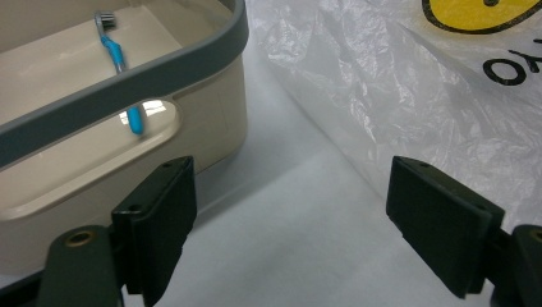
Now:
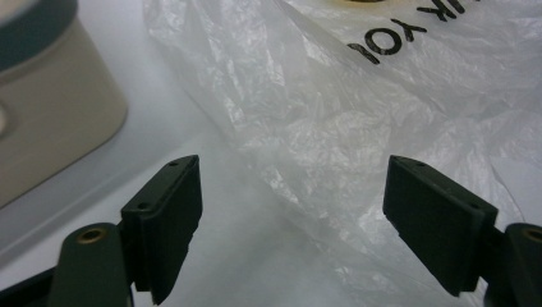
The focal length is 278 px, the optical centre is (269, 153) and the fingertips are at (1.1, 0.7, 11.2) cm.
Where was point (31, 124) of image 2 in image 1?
[191, 131]
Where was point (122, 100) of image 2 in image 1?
[247, 117]
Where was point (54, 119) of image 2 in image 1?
[206, 128]
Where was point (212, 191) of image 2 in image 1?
[340, 211]
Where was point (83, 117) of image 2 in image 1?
[223, 129]
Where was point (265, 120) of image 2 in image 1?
[399, 143]
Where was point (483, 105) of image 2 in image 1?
out of view
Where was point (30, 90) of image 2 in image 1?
[203, 99]
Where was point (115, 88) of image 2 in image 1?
[246, 106]
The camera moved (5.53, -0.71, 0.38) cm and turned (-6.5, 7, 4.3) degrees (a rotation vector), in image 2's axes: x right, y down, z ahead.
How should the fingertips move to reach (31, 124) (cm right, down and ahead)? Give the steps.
Match in image 1: (191, 131)
Lens distortion: small
Without the rotation = (191, 131) rotated by (6.5, -7, -4.3) degrees = (149, 105)
Parallax in x = 149 - 31 = 118 px
Pixels from centre = 149 - 269 = -120 px
Depth = (focal length * move right - pixels from centre * move ahead) / parallax = (278 * 5.53 - (-120) * 0.38) / 118 = (1537.34 - (-45.6)) / 118 = 1582.94 / 118 = 13.4 cm
Right of the camera = (x - centre x) * depth / focal length = (31 - 269) * 13.4 / 278 = -11.5 cm
Down from the camera = (y - centre y) * depth / focal length = (124 - 153) * 13.4 / 278 = -1.4 cm
From the fingertips = (right, down, depth) - fingertips = (-11.5, -1.4, 13.4) - (1.1, 0.7, 11.2) = (-12.6, -2.1, 2.2) cm
Between the fingers? no
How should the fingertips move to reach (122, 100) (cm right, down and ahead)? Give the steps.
Match in image 1: (247, 117)
Lens distortion: small
Without the rotation = (247, 117) rotated by (6.5, -7, -4.3) degrees = (207, 86)
Parallax in x = 207 - 122 = 85 px
Pixels from centre = 207 - 269 = -62 px
Depth = (focal length * move right - pixels from centre * move ahead) / parallax = (278 * 5.53 - (-62) * 0.38) / 85 = (1537.34 - (-23.56)) / 85 = 1560.9 / 85 = 18.4 cm
Right of the camera = (x - centre x) * depth / focal length = (122 - 269) * 18.4 / 278 = -9.7 cm
Down from the camera = (y - centre y) * depth / focal length = (100 - 153) * 18.4 / 278 = -3.5 cm
From the fingertips = (right, down, depth) - fingertips = (-9.7, -3.5, 18.4) - (1.1, 0.7, 11.2) = (-10.8, -4.2, 7.2) cm
Between the fingers? no
